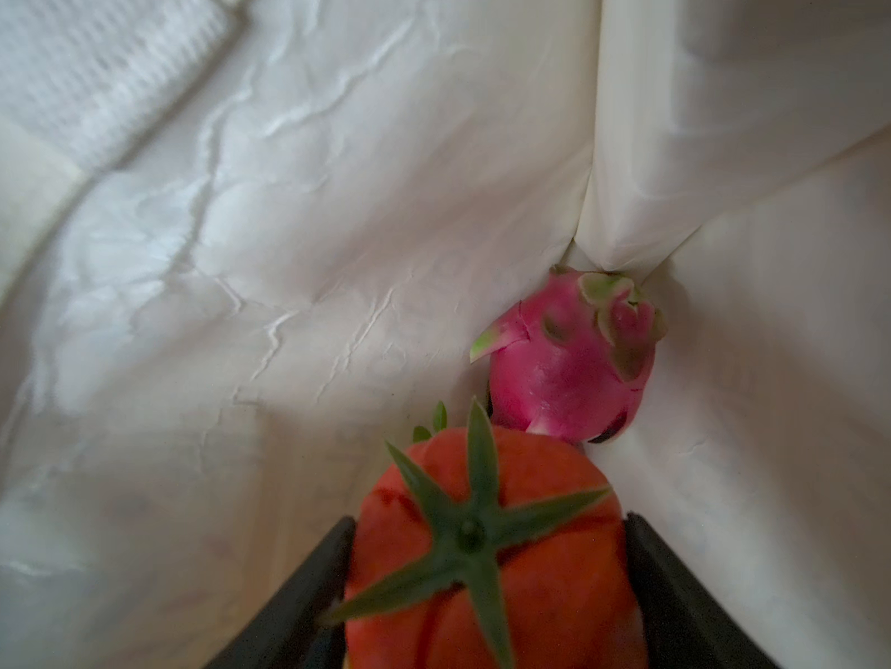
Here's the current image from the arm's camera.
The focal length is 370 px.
Operator: Where does the magenta dragon fruit at (571, 371) sit laterally compared with the fingertips? [centimetres]
Robot: 4 cm to the right
Operator: distance camera the red ribbed tomato at (494, 567)
[centimetres]
Robot: 7 cm
Operator: What distance along the pointing axis separates the jaws from the magenta dragon fruit at (571, 371)? [centimetres]
Robot: 8 cm
